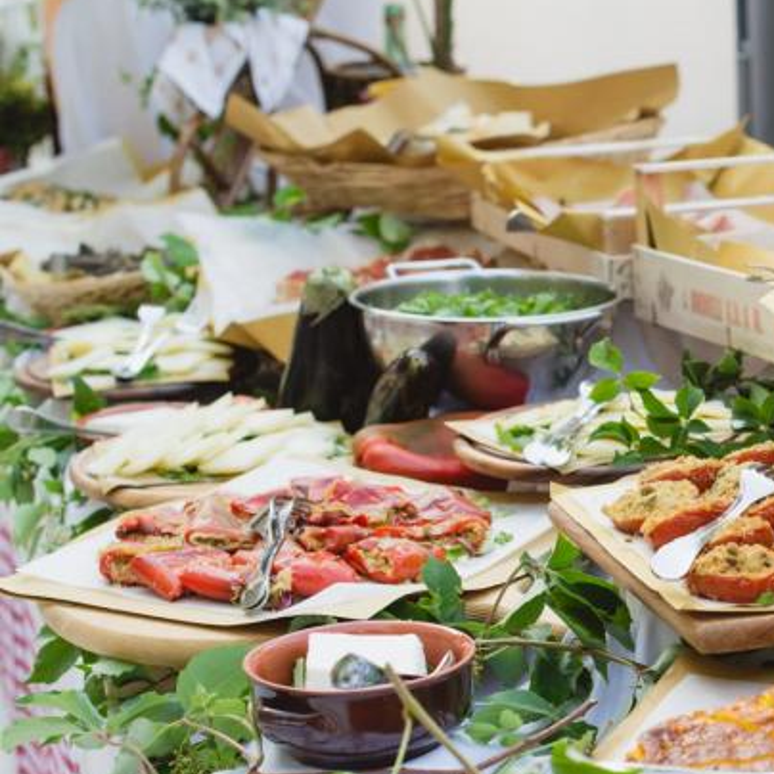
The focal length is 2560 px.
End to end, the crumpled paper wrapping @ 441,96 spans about 57 cm.
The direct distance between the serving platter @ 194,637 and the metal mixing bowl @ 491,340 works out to 57 cm.
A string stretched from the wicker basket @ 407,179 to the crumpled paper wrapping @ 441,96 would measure 32 cm.
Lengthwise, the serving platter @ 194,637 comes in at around 37 cm.
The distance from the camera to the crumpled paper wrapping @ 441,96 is 345 cm.
